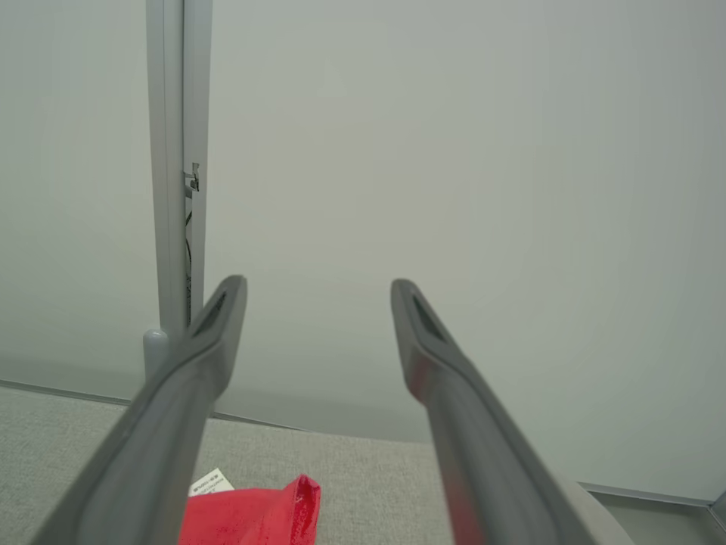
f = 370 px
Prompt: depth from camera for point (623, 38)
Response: Measured from the camera, point (623, 38) is 16.0 inches away.

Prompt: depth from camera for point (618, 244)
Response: Measured from the camera, point (618, 244) is 20.5 inches away.

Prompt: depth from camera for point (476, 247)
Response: Measured from the camera, point (476, 247) is 19.9 inches away.

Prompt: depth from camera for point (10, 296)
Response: Measured from the camera, point (10, 296) is 18.5 inches away.

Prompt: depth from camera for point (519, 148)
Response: Measured from the camera, point (519, 148) is 17.7 inches away.

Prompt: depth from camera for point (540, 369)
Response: Measured from the camera, point (540, 369) is 24.2 inches away.

